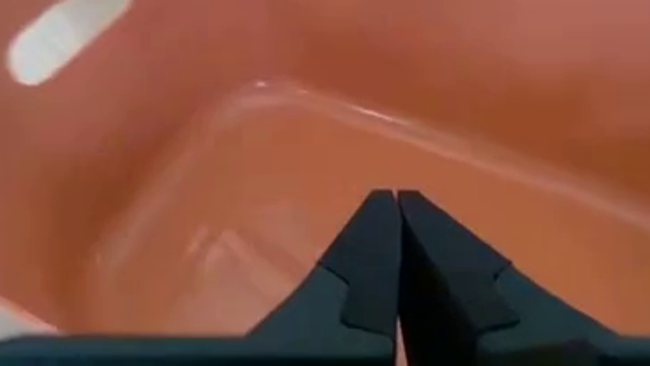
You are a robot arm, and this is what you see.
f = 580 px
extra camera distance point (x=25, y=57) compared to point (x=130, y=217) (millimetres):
63
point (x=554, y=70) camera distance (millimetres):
228
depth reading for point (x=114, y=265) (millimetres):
238
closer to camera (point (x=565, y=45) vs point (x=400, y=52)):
point (x=565, y=45)
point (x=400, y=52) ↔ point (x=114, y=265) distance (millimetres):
152
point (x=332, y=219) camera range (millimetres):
250
